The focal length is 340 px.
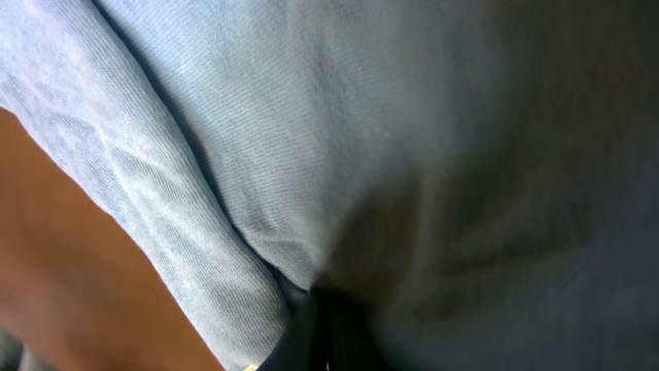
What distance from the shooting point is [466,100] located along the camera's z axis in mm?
64

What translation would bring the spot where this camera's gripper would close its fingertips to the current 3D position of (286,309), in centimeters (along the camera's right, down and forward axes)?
(-1.3, 0.8, 1.8)

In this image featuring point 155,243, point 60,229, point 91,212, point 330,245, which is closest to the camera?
point 330,245

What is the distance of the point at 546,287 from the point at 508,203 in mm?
22

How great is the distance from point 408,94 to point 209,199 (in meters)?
0.07

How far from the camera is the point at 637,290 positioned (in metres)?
0.07

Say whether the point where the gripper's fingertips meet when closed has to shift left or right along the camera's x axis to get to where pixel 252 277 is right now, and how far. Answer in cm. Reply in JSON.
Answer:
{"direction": "left", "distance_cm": 2.4}

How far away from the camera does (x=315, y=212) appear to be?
8.9 cm

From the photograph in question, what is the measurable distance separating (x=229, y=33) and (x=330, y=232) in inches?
2.20

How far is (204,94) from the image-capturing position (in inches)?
3.62

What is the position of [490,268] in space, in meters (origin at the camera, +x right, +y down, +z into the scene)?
(0.037, 0.019, 0.076)

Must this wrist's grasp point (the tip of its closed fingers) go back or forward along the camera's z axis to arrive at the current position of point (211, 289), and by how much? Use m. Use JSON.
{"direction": "forward", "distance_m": 0.024}

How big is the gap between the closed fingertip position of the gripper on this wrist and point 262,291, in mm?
27

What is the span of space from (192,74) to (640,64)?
0.10 metres

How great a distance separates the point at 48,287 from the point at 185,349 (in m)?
0.16

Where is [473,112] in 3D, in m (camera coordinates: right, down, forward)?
(0.029, -0.014, 0.065)

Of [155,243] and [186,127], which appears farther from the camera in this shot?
[155,243]

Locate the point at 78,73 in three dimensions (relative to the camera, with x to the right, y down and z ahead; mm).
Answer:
(-83, -37, 111)

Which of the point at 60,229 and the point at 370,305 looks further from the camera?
the point at 60,229

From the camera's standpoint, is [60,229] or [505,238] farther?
[60,229]

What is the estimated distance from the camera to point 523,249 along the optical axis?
2.81 inches

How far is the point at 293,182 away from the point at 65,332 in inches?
14.08

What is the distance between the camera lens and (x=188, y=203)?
0.11m

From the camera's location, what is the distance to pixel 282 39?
2.92 inches

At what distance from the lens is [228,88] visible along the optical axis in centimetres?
8.7

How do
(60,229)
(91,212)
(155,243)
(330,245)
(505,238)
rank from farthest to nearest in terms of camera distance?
(60,229)
(91,212)
(155,243)
(330,245)
(505,238)

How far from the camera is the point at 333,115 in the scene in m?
0.08
